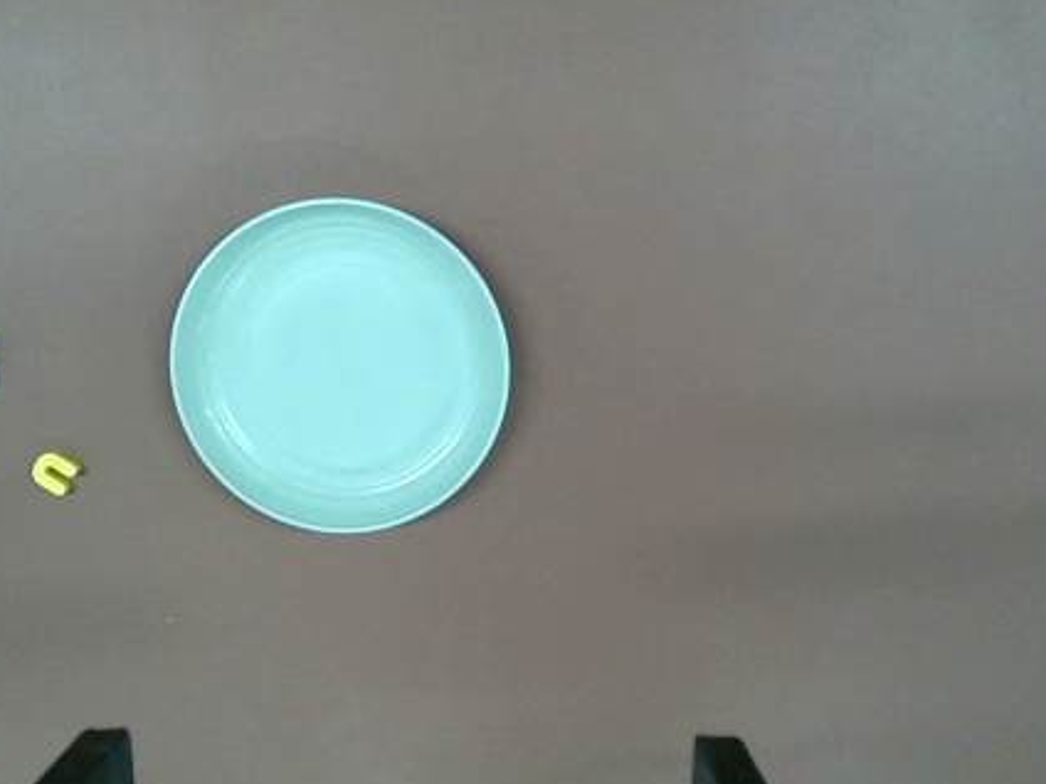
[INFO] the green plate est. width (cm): 20.1
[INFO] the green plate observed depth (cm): 57.7
